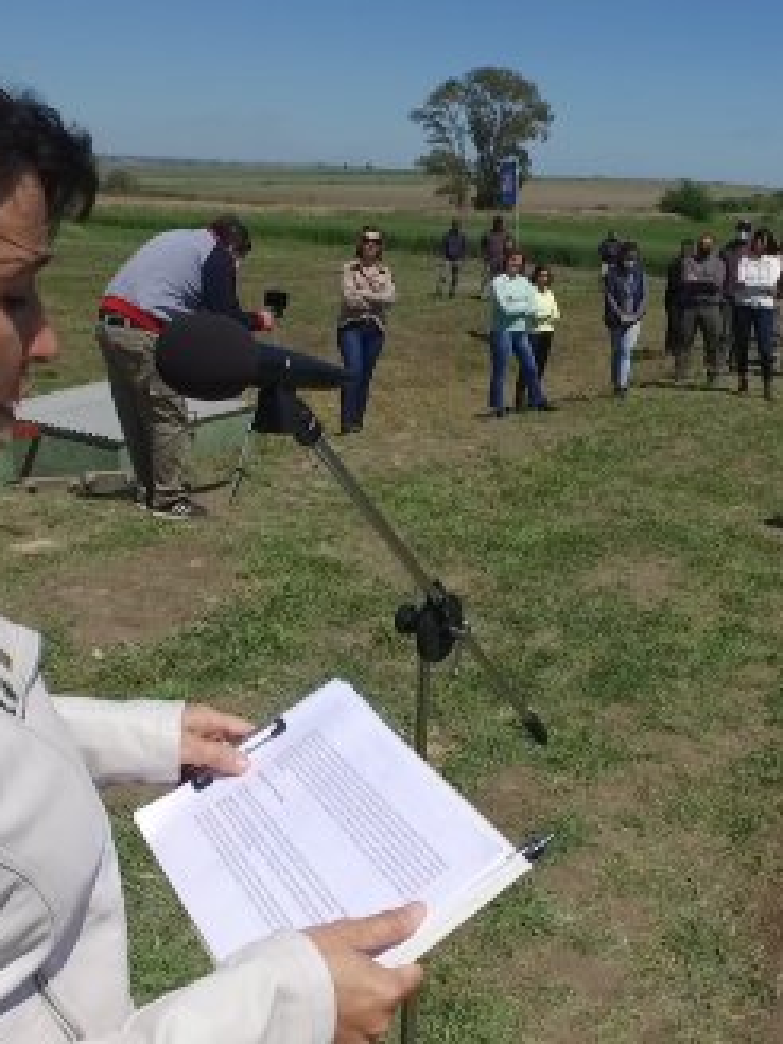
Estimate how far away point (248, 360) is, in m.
2.045
